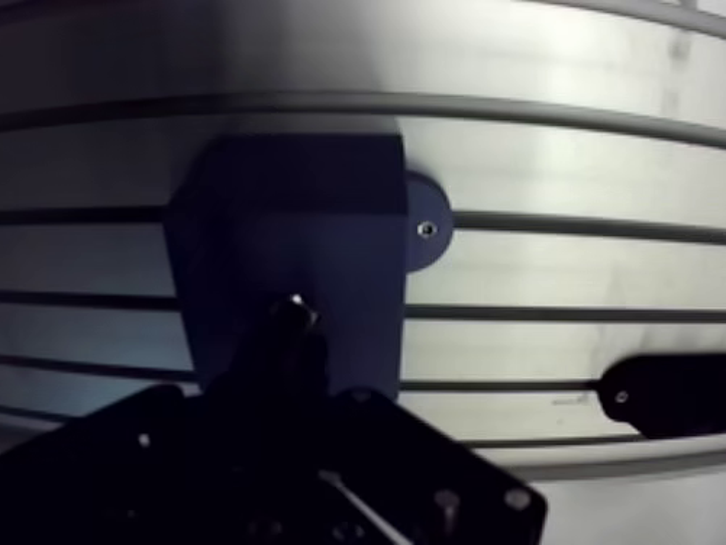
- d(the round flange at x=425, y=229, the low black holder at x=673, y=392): 6.7 inches
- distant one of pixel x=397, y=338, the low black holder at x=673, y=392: the low black holder at x=673, y=392
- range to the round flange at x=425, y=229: 9.1 inches
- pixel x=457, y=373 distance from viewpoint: 11.2 inches
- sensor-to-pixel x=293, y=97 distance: 8.3 inches
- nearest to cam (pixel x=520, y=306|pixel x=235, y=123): pixel x=235, y=123
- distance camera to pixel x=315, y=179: 7.1 inches
